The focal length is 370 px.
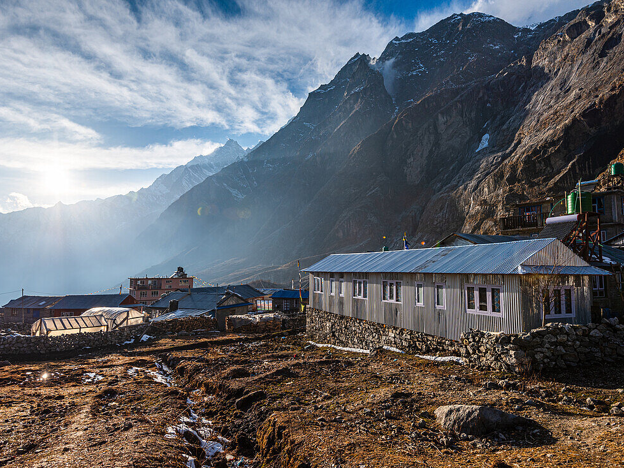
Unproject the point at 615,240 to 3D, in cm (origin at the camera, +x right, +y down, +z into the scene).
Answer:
(3167, 73, 3825)

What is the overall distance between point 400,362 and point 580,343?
8663mm

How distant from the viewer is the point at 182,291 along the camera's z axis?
214 feet

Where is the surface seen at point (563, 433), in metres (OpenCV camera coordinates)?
(6.90, 5.50, 10.09)

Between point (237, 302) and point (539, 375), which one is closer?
point (539, 375)

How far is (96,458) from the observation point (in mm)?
10248

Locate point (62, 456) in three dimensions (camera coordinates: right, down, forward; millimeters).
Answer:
(-6962, 6237, 10475)

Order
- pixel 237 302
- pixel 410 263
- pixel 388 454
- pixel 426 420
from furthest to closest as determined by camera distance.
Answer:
pixel 237 302, pixel 410 263, pixel 426 420, pixel 388 454

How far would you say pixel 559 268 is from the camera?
58.9 feet

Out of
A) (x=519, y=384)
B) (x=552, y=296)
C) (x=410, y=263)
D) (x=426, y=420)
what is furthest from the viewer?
(x=410, y=263)

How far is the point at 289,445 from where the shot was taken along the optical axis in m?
11.2

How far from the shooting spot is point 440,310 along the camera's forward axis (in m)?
21.3

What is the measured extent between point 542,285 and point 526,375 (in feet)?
14.2

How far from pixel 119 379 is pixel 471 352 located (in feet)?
62.4

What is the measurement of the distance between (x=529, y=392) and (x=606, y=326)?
6.19 metres

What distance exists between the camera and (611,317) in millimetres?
18181

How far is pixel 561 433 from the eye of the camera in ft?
33.3

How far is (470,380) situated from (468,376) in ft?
1.97

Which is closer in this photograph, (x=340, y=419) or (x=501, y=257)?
(x=340, y=419)

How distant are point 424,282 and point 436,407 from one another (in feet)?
35.2

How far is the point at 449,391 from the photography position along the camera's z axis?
14741 mm

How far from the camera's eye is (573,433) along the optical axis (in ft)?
32.8

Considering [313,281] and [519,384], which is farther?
[313,281]
